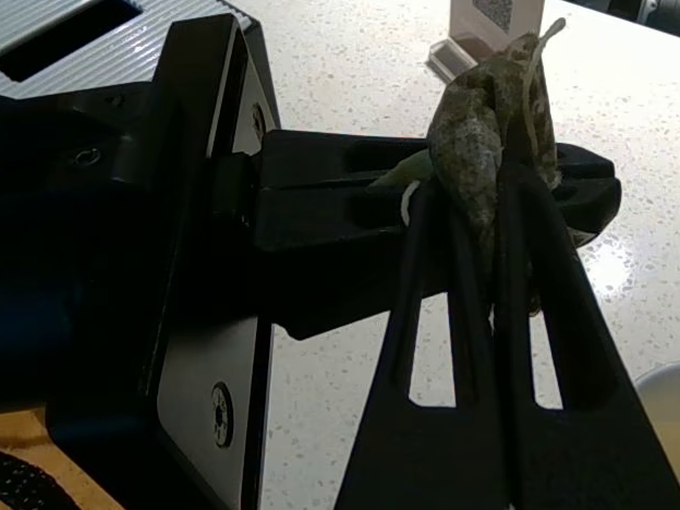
Find the depth of point <294, 249>.
0.132 meters
Find the depth of point <340, 27>.
0.576 meters
Find the depth of point <179, 83>.
0.151 meters
Find the depth of point <293, 77>.
0.547 meters
